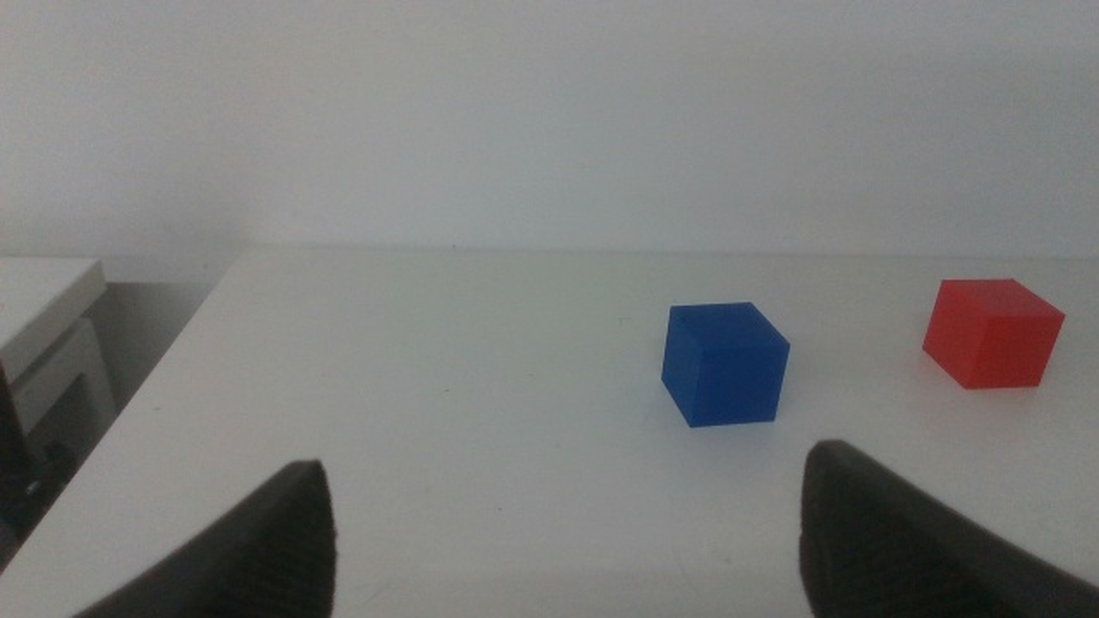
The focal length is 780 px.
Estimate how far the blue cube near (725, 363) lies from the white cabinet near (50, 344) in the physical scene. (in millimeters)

Around 481 millimeters.

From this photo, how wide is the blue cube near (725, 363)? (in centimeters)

About 7.2 centimeters across.

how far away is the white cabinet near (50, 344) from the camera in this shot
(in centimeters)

56.8 centimeters from the camera.

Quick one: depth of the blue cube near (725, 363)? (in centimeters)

Close to 42.3 centimeters.

